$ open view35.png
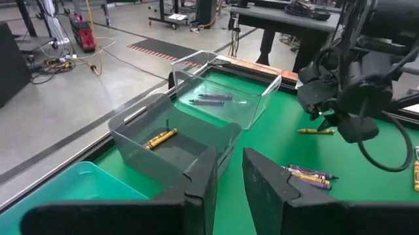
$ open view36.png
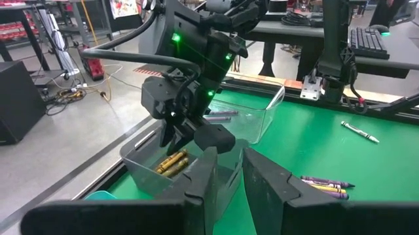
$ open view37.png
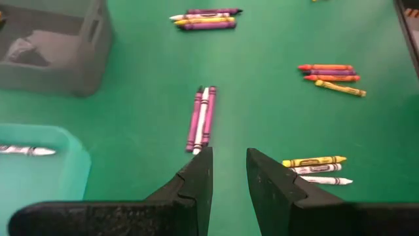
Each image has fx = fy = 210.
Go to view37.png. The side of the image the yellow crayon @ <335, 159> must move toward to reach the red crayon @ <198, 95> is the left.
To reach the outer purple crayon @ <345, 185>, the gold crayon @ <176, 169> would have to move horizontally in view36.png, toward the right.
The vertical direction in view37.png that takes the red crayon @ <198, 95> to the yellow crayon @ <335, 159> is down.
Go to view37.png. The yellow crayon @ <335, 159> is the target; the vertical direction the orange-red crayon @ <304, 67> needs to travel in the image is down.
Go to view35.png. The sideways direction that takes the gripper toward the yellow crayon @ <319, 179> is right.
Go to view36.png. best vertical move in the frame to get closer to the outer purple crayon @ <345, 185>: down
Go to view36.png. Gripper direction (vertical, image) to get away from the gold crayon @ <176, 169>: up.
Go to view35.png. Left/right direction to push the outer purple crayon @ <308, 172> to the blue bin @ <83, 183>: left.
